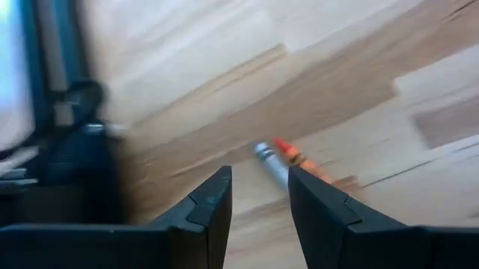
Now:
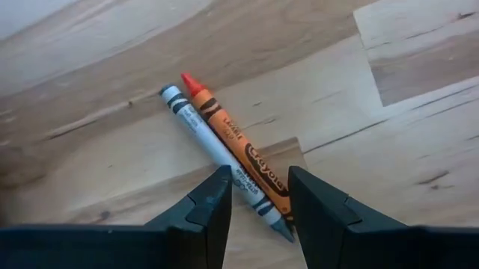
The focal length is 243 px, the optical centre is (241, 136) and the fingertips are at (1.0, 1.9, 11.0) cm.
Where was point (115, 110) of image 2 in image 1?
[218, 157]
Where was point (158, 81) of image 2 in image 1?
[249, 136]
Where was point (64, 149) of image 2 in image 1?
[183, 184]
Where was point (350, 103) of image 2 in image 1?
[398, 147]
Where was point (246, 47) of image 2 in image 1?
[312, 110]
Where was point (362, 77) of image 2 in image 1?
[404, 127]
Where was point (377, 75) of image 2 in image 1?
[418, 126]
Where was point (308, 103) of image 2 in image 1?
[363, 148]
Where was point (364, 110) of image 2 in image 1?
[411, 153]
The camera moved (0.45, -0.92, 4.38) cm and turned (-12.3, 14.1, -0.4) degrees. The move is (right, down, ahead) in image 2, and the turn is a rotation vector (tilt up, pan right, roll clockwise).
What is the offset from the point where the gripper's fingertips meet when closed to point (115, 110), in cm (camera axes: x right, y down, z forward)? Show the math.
Match in image 1: (218, 157)
Lens distortion: small
Without the rotation = (218, 157) rotated by (12.3, -14.1, 0.4) degrees = (154, 104)
Disparity in x = 154 - 115 = 39 px
Pixels from centre = 154 - 241 = -87 px
Depth = (focal length * move right - pixels from centre * move ahead) / disparity = (243 * 0.45 - (-87) * 4.38) / 39 = (109.35 - (-381.06)) / 39 = 490.41 / 39 = 12.6 cm
Right of the camera = (x - centre x) * depth / focal length = (115 - 241) * 12.6 / 243 = -6.5 cm
Down from the camera = (y - centre y) * depth / focal length = (110 - 136) * 12.6 / 243 = -1.3 cm
From the fingertips = (right, down, depth) - fingertips = (-6.5, -1.3, 12.6) - (1.0, 1.9, 11.0) = (-7.5, -3.2, 1.6) cm
Between the fingers? no
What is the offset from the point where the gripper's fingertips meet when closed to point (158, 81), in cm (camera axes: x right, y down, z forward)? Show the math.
Match in image 1: (249, 136)
Lens distortion: small
Without the rotation = (249, 136) rotated by (12.3, -14.1, 0.4) degrees = (188, 82)
Disparity in x = 188 - 158 = 30 px
Pixels from centre = 188 - 241 = -53 px
Depth = (focal length * move right - pixels from centre * move ahead) / disparity = (243 * 0.45 - (-53) * 4.38) / 30 = (109.35 - (-232.14)) / 30 = 341.49 / 30 = 11.4 cm
Right of the camera = (x - centre x) * depth / focal length = (158 - 241) * 11.4 / 243 = -3.9 cm
Down from the camera = (y - centre y) * depth / focal length = (81 - 136) * 11.4 / 243 = -2.6 cm
From the fingertips = (right, down, depth) - fingertips = (-3.9, -2.6, 11.4) - (1.0, 1.9, 11.0) = (-4.9, -4.5, 0.4) cm
Between the fingers? no
